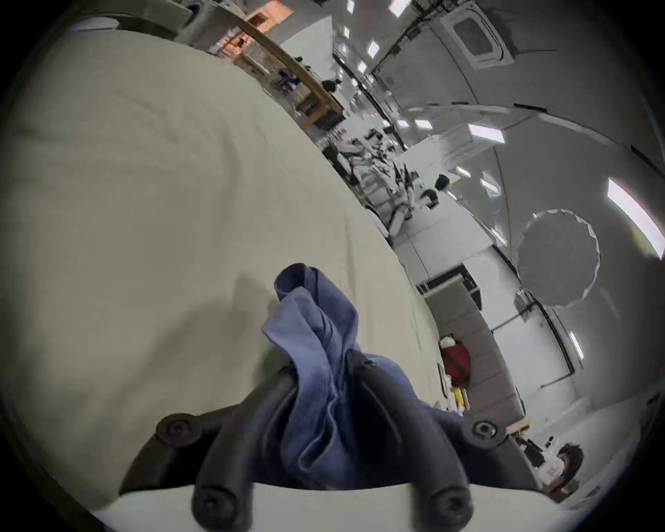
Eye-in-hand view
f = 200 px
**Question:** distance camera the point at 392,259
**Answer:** 96 centimetres

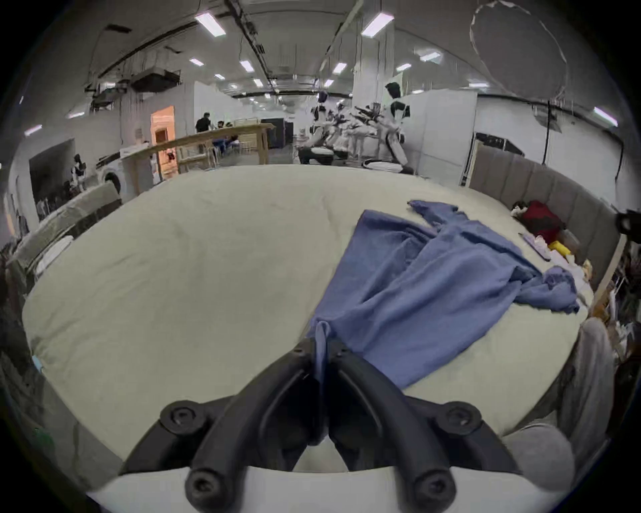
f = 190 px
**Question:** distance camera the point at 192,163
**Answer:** 220 centimetres

